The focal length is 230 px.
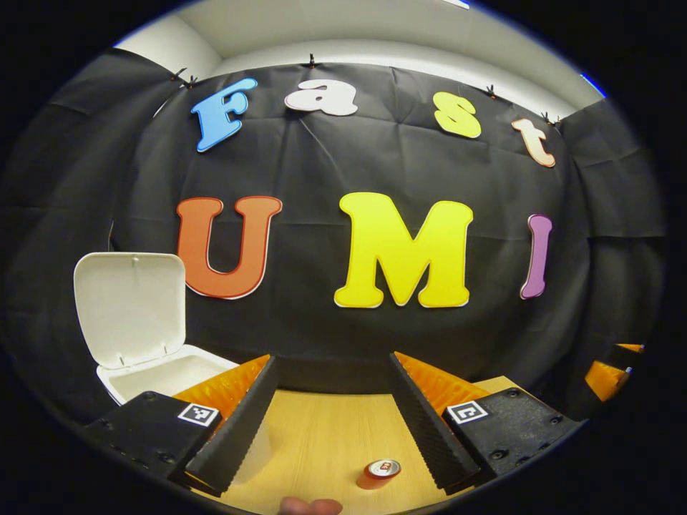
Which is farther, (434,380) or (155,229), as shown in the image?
(155,229)

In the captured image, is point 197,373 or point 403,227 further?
point 403,227

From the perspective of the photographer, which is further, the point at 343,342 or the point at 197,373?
the point at 343,342

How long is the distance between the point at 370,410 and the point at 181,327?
0.519m

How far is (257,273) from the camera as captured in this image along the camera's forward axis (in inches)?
20.71

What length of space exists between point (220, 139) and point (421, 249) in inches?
26.60

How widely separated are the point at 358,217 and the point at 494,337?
55.4 cm

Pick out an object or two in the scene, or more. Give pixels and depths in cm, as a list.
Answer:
- wooden desktop (323, 437): 37.1 cm

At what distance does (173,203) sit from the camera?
0.520 metres

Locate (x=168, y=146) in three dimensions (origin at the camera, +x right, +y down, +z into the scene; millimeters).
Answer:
(-572, -428, 504)

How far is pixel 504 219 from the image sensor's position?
523 mm

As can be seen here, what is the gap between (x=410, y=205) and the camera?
538 mm

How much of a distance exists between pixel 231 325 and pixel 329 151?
573 mm

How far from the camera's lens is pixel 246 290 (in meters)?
0.524

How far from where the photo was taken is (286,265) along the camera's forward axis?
528 mm

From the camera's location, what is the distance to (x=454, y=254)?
0.531m

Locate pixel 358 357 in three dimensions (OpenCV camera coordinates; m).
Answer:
(0.039, 0.289, 0.530)

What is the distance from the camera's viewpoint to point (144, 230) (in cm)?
47.5
